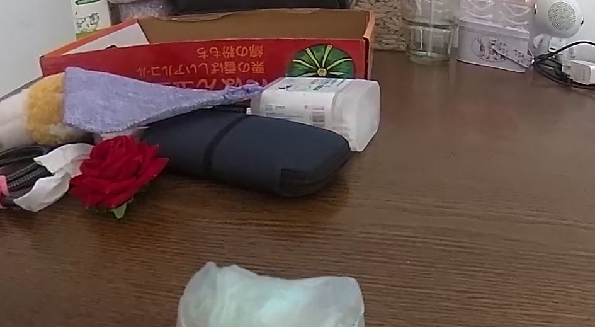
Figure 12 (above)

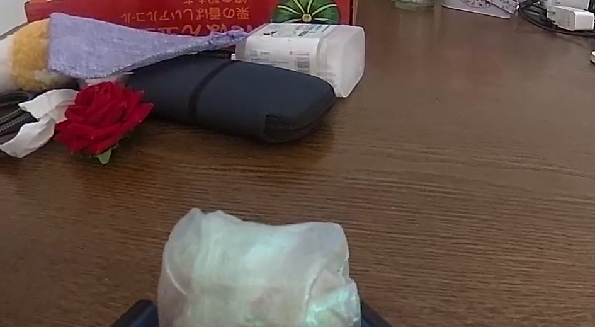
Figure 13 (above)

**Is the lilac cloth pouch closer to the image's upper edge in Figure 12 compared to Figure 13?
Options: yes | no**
no

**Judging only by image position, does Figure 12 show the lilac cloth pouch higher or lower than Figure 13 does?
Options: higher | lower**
lower

